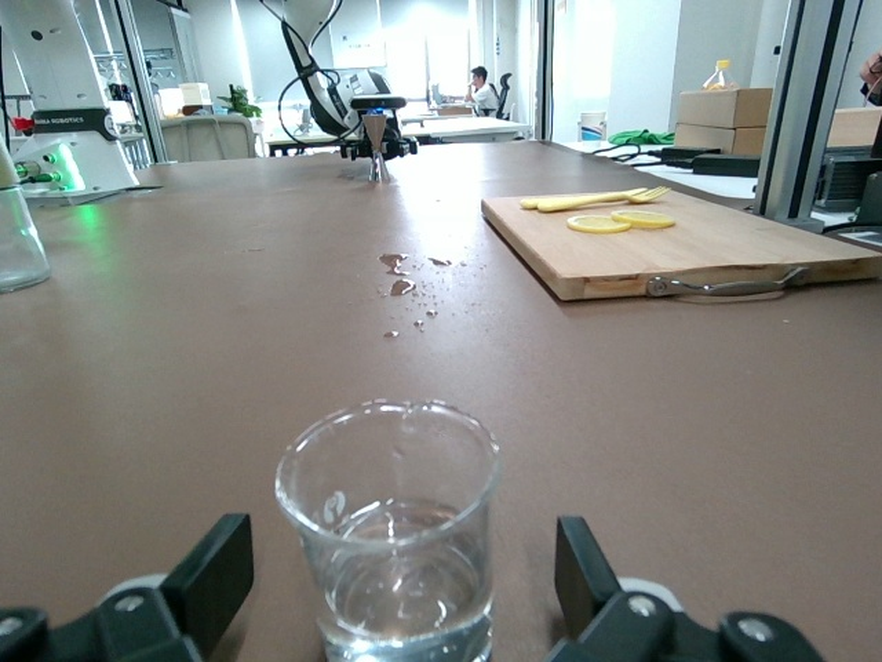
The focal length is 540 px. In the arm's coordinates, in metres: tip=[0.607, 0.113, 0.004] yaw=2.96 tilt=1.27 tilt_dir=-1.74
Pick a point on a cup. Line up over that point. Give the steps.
Cup: at (383, 488)
Going straight down, the gripper lands at: (412, 556)
Offset right in the image ≈ -0.011 m
Offset up in the image ≈ 0.026 m
Image right, in the arm's axes = (cos(yaw), sin(yaw)) = (cos(2.96), sin(2.96)) = (-0.984, 0.181)
Image up, in the arm's axes = (-sin(yaw), cos(yaw)) = (-0.181, -0.984)
Move = offset right × image right + offset up × image up = -0.011 × (-0.984, 0.181) + 0.026 × (-0.181, -0.984) = (0.006, -0.028) m
Target = tip + move = (0.607, 0.113) + (0.006, -0.028) = (0.613, 0.085) m
Distance to move = √(0.006² + (-0.028)²) = 0.029 m
Already lined up (within 0.02 m)? 0.029 ≥ 0.02, so no
